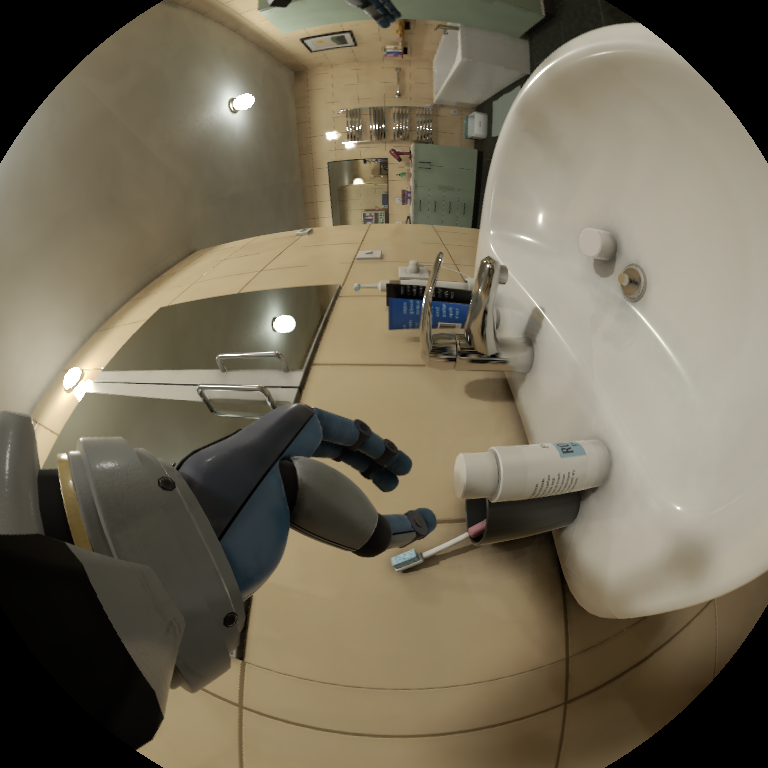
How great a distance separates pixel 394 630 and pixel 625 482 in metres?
0.24

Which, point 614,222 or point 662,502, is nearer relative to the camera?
point 662,502

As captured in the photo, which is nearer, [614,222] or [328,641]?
[328,641]

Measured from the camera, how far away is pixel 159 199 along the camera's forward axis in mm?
852

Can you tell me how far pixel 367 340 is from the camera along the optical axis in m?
0.48

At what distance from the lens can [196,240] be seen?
4.198 feet

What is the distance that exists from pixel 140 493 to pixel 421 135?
389.7 centimetres

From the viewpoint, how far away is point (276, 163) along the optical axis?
205.7cm

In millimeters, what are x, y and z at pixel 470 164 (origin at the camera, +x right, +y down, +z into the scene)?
(1002, -2542, 2240)

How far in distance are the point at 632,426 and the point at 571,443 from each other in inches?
2.29

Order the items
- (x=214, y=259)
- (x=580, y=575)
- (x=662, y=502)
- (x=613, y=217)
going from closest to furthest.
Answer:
1. (x=662, y=502)
2. (x=580, y=575)
3. (x=613, y=217)
4. (x=214, y=259)

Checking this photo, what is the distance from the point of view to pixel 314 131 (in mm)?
2305

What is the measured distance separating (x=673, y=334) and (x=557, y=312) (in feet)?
0.50

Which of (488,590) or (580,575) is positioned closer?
(580,575)

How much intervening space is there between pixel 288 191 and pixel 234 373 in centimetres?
325.8

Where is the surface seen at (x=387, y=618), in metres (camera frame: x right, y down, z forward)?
(0.003, 0.222, 0.184)

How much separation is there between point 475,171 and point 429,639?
3606 mm

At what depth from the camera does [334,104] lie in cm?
202.3

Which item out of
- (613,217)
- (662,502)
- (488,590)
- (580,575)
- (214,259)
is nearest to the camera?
(662,502)

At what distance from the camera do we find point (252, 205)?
6.082 feet

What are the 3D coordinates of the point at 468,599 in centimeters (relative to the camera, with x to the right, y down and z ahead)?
(8.3, 21.1, 19.2)

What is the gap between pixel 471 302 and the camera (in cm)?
27.7

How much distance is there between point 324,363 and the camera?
1.447ft
